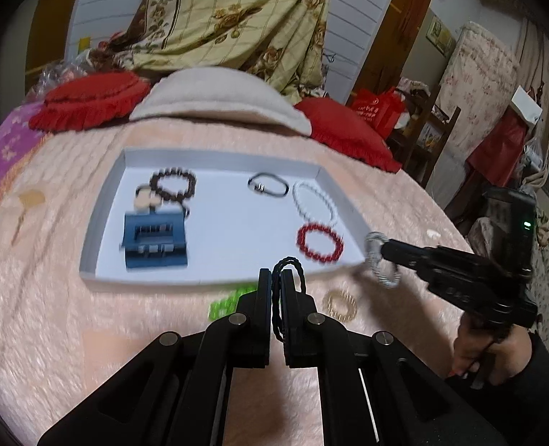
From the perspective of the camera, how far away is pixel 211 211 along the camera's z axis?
0.859 ft

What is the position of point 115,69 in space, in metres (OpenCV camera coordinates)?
(-0.603, -0.589, 0.524)

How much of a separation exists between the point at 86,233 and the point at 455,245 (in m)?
0.718

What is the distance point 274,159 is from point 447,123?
145.4 centimetres

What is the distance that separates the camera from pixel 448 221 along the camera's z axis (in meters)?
0.521

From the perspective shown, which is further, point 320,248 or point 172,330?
point 320,248

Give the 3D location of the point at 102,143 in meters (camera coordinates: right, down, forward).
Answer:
(-0.315, -0.147, 0.296)

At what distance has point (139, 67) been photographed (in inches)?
22.10

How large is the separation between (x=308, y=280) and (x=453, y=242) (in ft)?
1.612

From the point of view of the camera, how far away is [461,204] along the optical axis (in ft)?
4.408

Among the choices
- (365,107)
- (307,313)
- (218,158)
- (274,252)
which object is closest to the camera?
(307,313)

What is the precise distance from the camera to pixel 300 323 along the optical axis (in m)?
0.077

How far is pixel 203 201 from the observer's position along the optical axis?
10.60 inches

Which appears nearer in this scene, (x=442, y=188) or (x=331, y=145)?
(x=331, y=145)

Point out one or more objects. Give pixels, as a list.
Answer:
- green bead bracelet [230, 305]
- brown bead bracelet [174, 182]
- gold coil tie [338, 302]
- red bead bracelet [319, 242]
- white bead bracelet [314, 204]
- black braided hair tie [287, 266]

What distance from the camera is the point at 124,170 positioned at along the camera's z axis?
0.263m

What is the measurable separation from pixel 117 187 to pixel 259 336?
0.277 meters

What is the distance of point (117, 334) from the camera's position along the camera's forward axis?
12.9 centimetres
